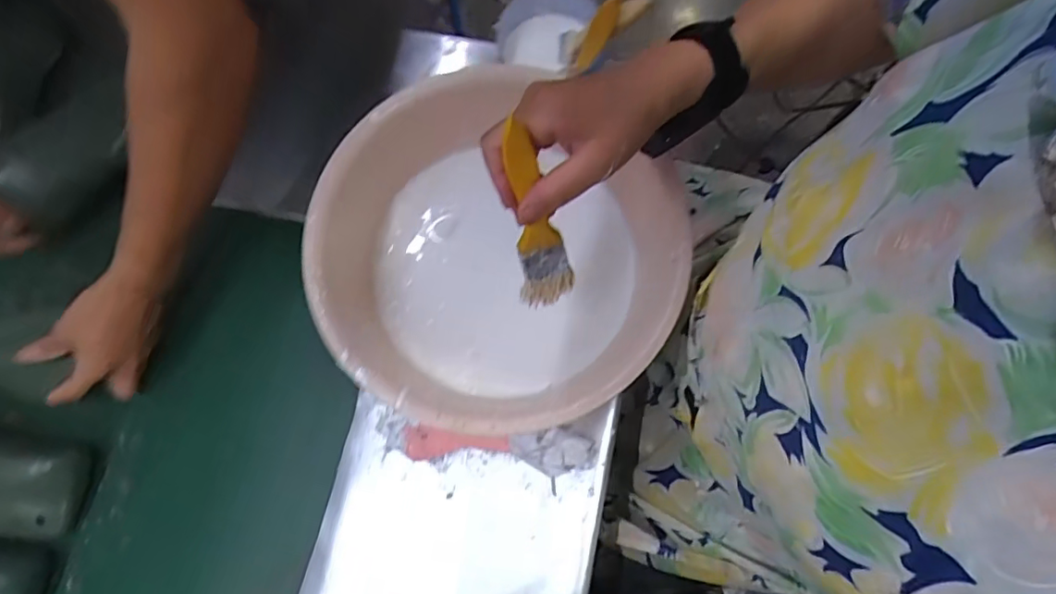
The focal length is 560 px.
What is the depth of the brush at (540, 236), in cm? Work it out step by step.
Opposite edges: (513, 116), (539, 305)
Physical size across the view ≈ 13.1 cm
Size in the image = √((539 − 513)² + (305 − 116)²) = 191 px
Depth = focal length × physical size / size in the image = 560 × 13.1 / 191 = 38.4 cm
